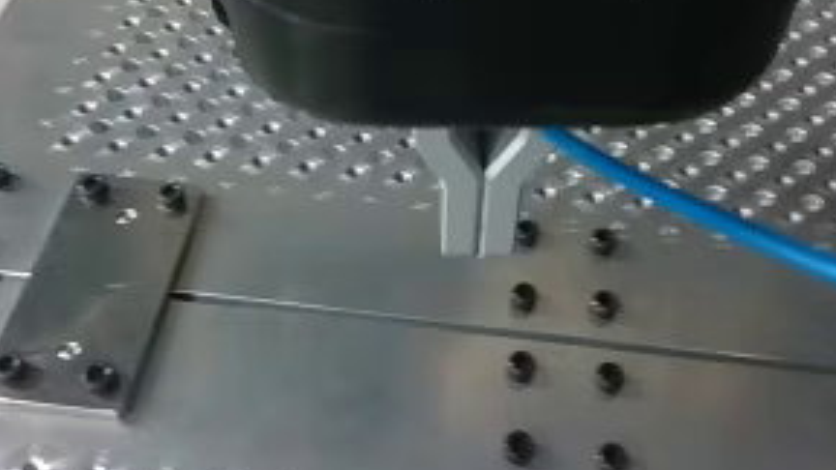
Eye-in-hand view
the bolted plate grip opening (centimeters) = 5.2
the bolted plate depth (from camera) (centimeters) = 31.6
